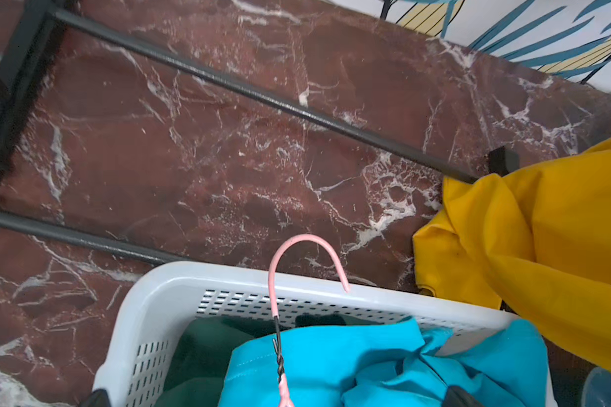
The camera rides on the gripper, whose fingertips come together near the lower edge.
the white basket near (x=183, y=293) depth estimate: 228 millimetres.
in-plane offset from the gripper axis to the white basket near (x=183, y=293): 64 millimetres left, 61 millimetres down.
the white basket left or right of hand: Left.
